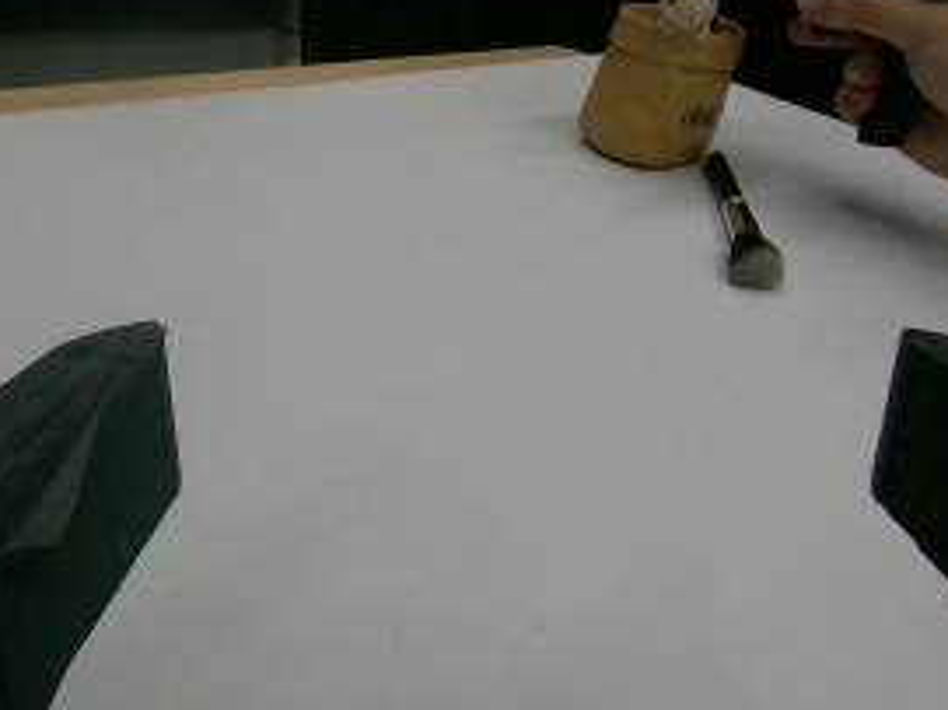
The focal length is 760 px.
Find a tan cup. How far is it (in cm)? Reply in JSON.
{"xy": [655, 99], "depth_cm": 42.0}
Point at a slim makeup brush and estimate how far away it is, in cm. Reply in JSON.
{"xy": [753, 267], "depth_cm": 33.2}
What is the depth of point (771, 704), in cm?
16.7
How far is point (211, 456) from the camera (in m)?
0.205
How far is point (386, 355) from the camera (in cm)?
25.6
